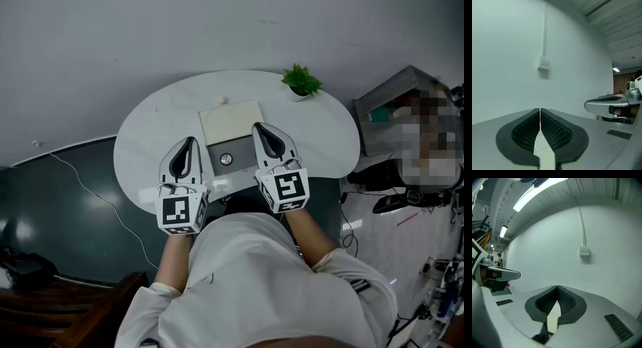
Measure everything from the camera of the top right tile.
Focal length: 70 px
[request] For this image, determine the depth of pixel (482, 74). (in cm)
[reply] 30.7 centimetres
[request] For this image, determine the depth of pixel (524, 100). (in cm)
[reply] 48.2 centimetres
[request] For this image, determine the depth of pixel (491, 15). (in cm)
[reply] 26.9 centimetres
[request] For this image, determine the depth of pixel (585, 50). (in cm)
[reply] 95.3 centimetres
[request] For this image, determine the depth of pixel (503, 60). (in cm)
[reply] 37.8 centimetres
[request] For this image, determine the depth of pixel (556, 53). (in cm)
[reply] 64.9 centimetres
